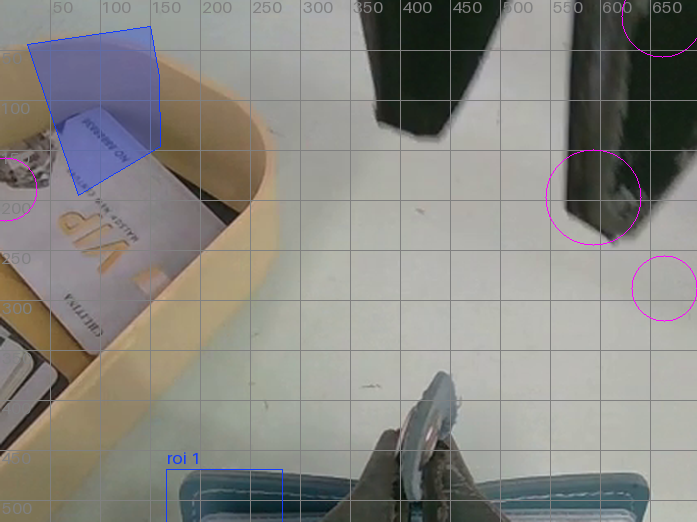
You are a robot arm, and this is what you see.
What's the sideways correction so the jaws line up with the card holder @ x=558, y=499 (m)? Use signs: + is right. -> 0.030
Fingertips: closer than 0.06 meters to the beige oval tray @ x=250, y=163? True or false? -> False.
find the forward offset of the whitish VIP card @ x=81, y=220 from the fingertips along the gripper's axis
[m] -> 0.090
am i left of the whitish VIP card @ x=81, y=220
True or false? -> False.
